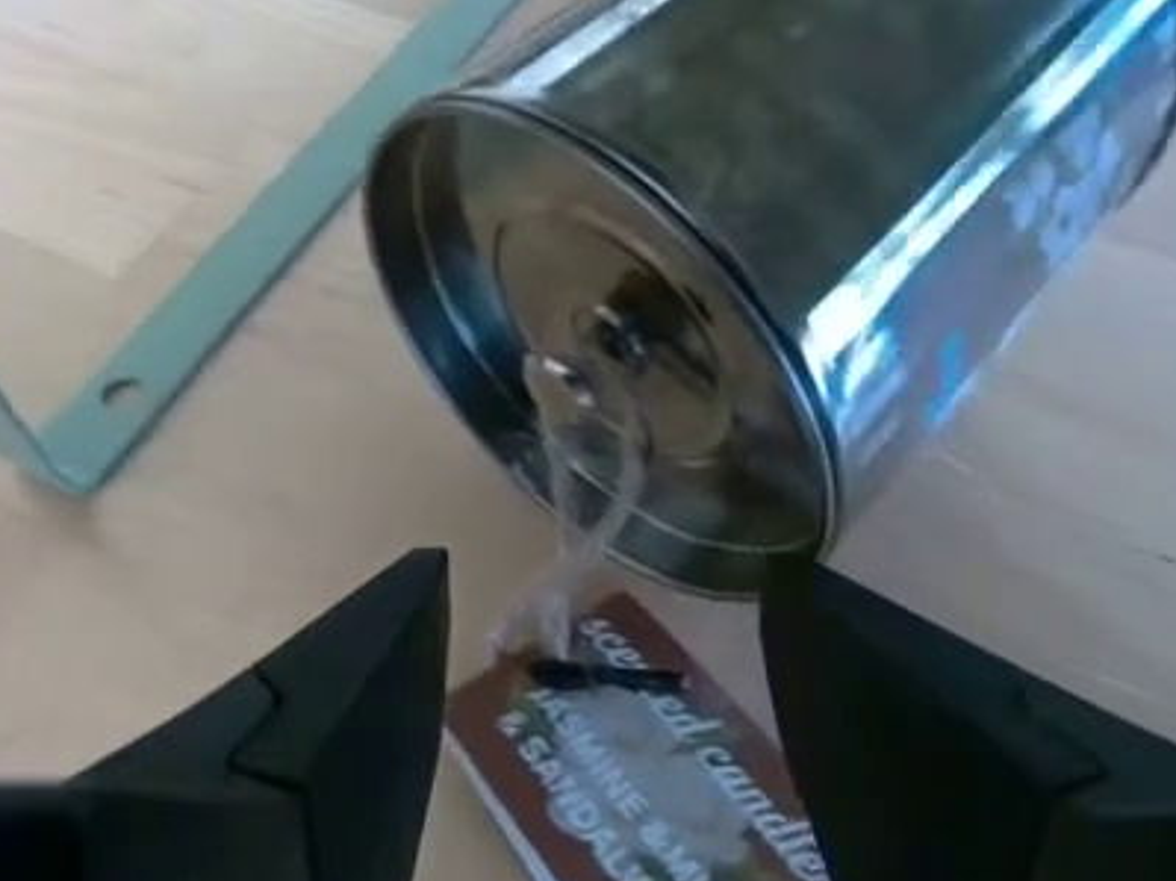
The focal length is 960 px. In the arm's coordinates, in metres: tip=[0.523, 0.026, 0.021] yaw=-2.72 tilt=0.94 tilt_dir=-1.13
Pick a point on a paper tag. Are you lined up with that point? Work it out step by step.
Paper tag: at (635, 791)
Where the gripper would land if lowered straight down: (605, 685)
Offset right in the image ≈ 0.003 m
Offset up in the image ≈ -0.015 m
Image right, in the arm's axes = (cos(yaw), sin(yaw)) = (cos(-2.72), sin(-2.72)) = (-0.912, -0.409)
Image up, in the arm's axes = (-sin(yaw), cos(yaw)) = (0.409, -0.912)
Move = offset right · image right + offset up · image up = 0.003 · (-0.912, -0.409) + (-0.015) · (0.409, -0.912) = (-0.009, 0.012) m
Target = tip + move = (0.523, 0.026) + (-0.009, 0.012) = (0.514, 0.038) m
Length of the move = √((-0.009)² + 0.012²) = 0.015 m
Lined up (within 0.02 m)? 0.015 < 0.02, so yes
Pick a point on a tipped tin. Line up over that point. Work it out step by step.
Tipped tin: at (797, 231)
Where the gripper would land if lowered straight down: (605, 685)
Offset right in the image ≈ 0.018 m
Offset up in the image ≈ 0.025 m
Image right, in the arm's axes = (cos(yaw), sin(yaw)) = (cos(-2.72), sin(-2.72)) = (-0.912, -0.409)
Image up, in the arm's axes = (-sin(yaw), cos(yaw)) = (0.409, -0.912)
Move = offset right · image right + offset up · image up = 0.018 · (-0.912, -0.409) + 0.025 · (0.409, -0.912) = (-0.006, -0.030) m
Target = tip + move = (0.523, 0.026) + (-0.006, -0.030) = (0.517, -0.004) m
Length of the move = √((-0.006)² + (-0.030)²) = 0.031 m
Lined up to begin with (within 0.02 m)? 0.031 ≥ 0.02, so no
